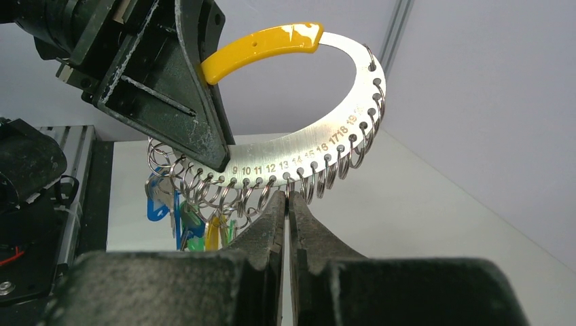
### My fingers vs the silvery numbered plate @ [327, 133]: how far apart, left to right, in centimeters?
right by 2.1 cm

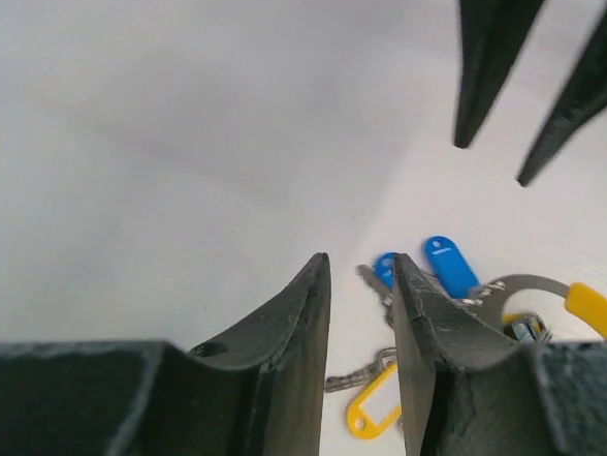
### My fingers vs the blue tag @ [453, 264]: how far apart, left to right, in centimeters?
right by 5.8 cm

